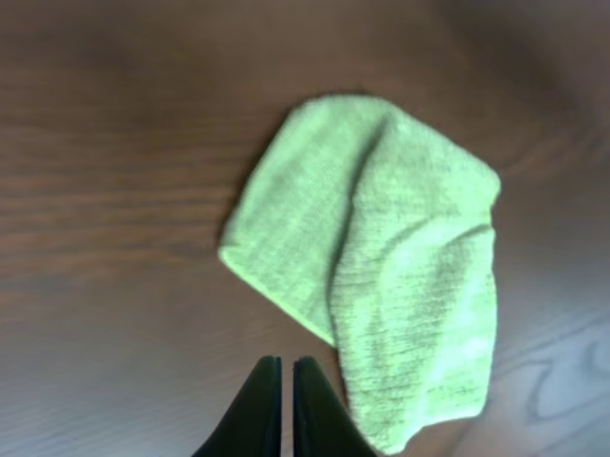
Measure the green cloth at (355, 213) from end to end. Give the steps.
Physical size: about 26.7 cm
Opposite edges: (284, 124), (488, 378)
Size in the image = sqrt((488 - 284)^2 + (378 - 124)^2) = 326 px
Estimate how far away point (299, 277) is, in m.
0.296
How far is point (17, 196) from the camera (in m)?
0.236
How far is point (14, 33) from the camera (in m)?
0.245
